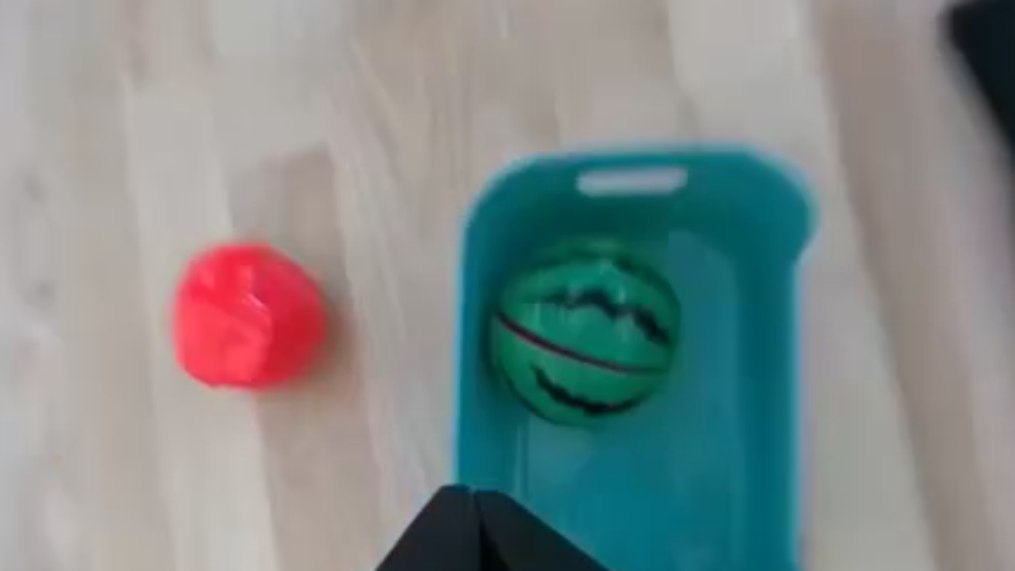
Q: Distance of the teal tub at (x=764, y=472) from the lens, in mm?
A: 258 millimeters.
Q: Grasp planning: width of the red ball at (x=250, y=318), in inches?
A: 2.1 inches.
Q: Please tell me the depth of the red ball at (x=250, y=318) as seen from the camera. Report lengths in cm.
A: 26.7 centimeters.
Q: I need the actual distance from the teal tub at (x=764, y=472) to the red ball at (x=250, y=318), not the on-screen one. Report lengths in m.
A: 0.183 meters.
